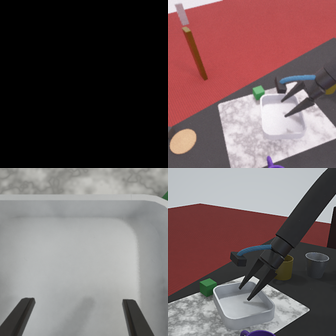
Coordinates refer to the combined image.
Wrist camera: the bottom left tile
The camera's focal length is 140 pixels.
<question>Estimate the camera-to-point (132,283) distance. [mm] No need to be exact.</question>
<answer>130</answer>
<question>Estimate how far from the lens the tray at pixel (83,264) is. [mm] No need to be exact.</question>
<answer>136</answer>
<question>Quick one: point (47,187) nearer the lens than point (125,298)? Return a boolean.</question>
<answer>false</answer>
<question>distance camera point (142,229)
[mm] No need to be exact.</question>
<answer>138</answer>
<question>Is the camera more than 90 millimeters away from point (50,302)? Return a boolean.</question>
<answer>true</answer>
